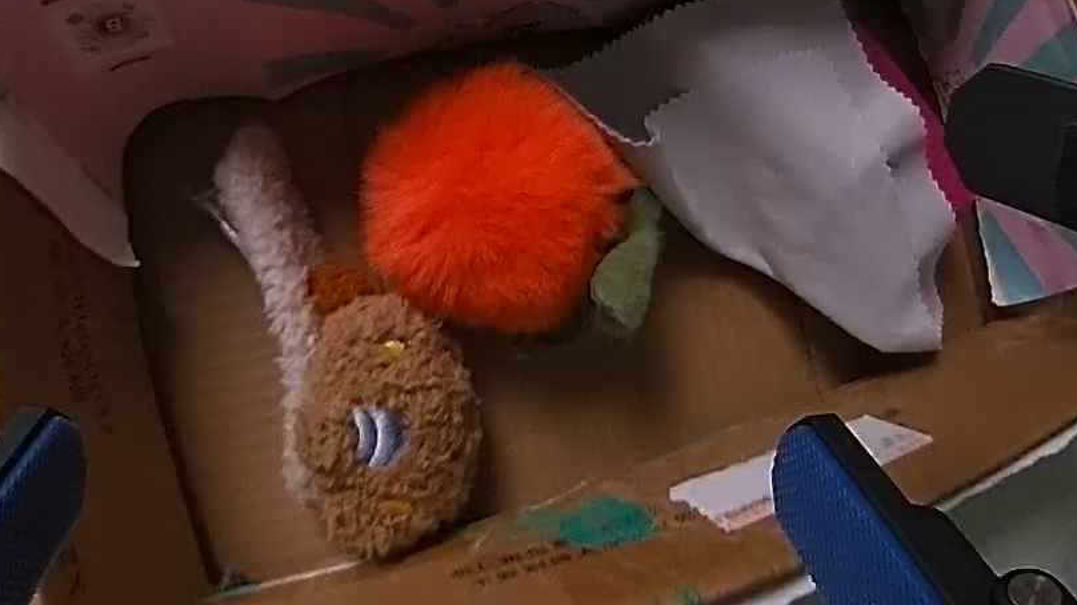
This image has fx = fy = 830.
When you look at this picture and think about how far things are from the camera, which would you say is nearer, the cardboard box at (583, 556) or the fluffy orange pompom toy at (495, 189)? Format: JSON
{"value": "cardboard box"}

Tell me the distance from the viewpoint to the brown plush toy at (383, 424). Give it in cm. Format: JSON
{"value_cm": 18.9}

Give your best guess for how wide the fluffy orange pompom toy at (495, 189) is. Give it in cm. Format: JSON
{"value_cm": 6.1}

